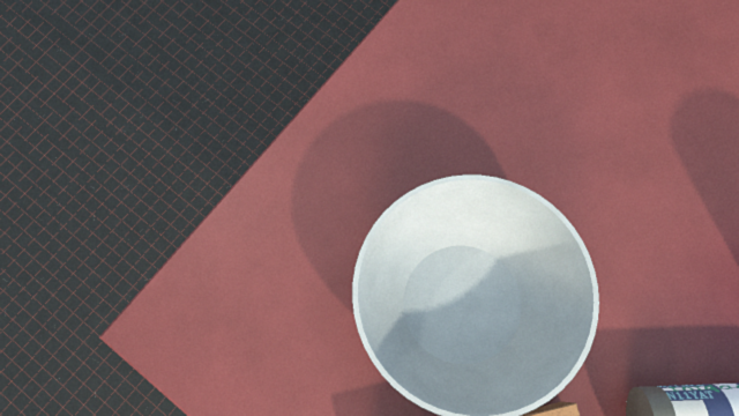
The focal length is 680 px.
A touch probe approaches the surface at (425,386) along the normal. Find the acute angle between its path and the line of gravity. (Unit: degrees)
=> Roughly 62 degrees
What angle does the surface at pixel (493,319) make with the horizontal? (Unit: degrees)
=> Roughly 0 degrees
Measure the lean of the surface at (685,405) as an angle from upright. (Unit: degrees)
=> Roughly 57 degrees
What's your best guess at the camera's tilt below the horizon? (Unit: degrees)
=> Roughly 76 degrees
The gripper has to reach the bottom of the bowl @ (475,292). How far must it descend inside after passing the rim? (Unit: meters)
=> Roughly 0.066 m
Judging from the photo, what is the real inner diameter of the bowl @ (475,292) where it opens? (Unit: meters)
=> Roughly 0.160 m
